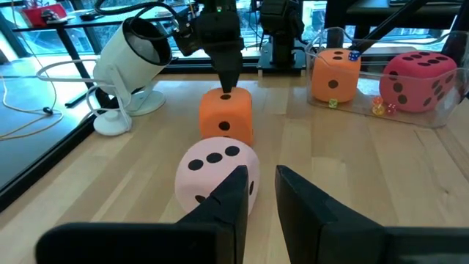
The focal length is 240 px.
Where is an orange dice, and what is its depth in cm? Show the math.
Position in the image: (225, 110)
Endpoints: (199, 116), (251, 116)
Apparent span = 251 − 199 = 52 px
Actual span ≈ 8.2 cm
Depth = focal length × actual span / apparent span = 240 × 8.2 / 52 = 37.8 cm
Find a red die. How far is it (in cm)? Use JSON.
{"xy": [414, 92], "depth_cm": 38.0}
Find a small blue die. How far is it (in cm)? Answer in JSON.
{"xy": [354, 54], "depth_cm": 42.8}
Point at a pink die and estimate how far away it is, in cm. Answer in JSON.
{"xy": [217, 154], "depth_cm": 27.0}
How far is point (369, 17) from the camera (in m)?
0.785
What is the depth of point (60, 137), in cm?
47.9
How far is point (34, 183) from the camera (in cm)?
39.0
